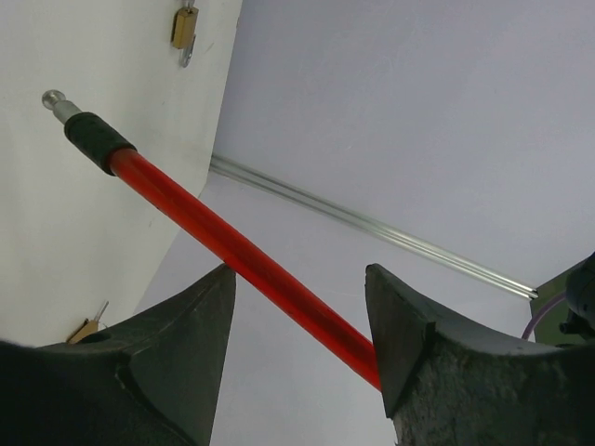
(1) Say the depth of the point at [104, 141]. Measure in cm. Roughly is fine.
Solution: 14 cm from the camera.
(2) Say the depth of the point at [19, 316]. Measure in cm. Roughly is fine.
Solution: 28 cm from the camera.
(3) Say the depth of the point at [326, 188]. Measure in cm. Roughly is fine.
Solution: 90 cm from the camera.
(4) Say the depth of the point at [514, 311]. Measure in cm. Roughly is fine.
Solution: 95 cm from the camera.
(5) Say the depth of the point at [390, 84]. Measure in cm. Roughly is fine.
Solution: 66 cm from the camera.
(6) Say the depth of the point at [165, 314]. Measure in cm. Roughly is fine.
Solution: 9 cm from the camera.
